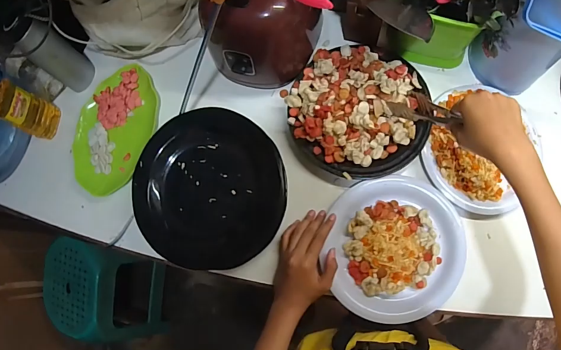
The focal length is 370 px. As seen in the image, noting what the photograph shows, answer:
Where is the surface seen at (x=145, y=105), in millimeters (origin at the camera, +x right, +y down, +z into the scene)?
(-253, -126, 634)

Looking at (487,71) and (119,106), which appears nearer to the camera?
(487,71)

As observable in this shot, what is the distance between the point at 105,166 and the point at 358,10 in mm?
509

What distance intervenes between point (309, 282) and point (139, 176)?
298 mm

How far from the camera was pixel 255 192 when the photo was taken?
1.706 feet

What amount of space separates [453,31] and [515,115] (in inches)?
10.31

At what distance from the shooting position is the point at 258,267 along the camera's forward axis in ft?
1.820

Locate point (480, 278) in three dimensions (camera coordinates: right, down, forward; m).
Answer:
(0.311, 0.167, 0.497)

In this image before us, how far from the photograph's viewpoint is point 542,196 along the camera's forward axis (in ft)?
0.945

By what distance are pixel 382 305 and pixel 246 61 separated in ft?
1.349

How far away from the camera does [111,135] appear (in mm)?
639

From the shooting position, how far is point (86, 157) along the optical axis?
62.9 centimetres

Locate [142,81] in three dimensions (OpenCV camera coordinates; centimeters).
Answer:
(-27.0, -17.5, 64.5)

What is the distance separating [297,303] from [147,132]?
1.294 ft

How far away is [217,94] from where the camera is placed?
2.103ft

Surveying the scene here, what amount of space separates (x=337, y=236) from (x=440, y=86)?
0.312m

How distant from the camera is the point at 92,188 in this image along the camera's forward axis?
2.039 ft

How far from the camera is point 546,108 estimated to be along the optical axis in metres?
0.546

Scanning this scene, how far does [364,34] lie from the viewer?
591mm
